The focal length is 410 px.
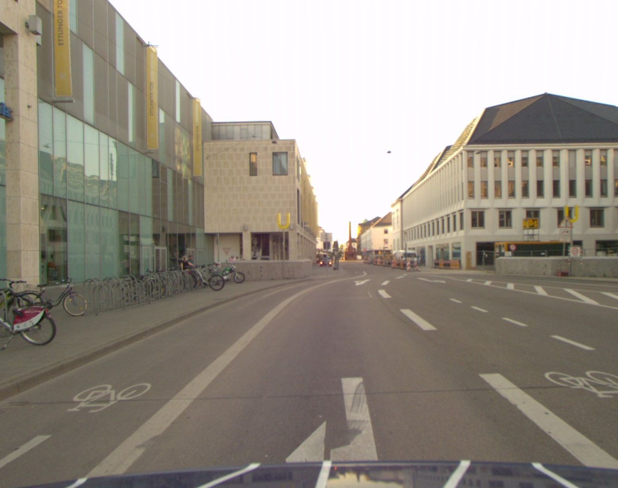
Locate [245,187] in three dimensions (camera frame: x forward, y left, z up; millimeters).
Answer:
(44279, 6680, 5999)

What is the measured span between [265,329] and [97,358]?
3.49 m

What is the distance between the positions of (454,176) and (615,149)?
1643 centimetres

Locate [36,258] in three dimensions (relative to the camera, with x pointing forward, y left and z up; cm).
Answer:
(1486, 955, -54)

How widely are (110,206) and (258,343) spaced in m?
21.8

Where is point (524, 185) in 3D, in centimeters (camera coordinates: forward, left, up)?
(4265, -2297, 616)

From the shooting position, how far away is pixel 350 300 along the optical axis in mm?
14113

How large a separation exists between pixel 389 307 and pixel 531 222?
102ft

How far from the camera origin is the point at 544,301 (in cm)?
1185

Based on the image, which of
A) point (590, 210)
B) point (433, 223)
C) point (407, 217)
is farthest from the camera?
point (407, 217)

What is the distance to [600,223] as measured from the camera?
169 ft

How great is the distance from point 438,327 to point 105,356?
633cm

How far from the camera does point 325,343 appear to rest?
24.5ft

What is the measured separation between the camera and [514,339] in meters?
7.06

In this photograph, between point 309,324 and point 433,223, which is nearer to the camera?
point 309,324

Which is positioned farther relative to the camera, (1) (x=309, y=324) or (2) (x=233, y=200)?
(2) (x=233, y=200)

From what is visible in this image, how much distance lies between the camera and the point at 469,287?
680 inches

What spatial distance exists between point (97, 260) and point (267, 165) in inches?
916

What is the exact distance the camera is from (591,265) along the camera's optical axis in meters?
23.3

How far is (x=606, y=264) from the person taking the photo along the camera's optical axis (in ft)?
76.3

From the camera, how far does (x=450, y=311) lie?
10.6m

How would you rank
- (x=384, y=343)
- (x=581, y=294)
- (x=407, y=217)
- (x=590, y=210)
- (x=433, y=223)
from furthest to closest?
1. (x=407, y=217)
2. (x=433, y=223)
3. (x=590, y=210)
4. (x=581, y=294)
5. (x=384, y=343)
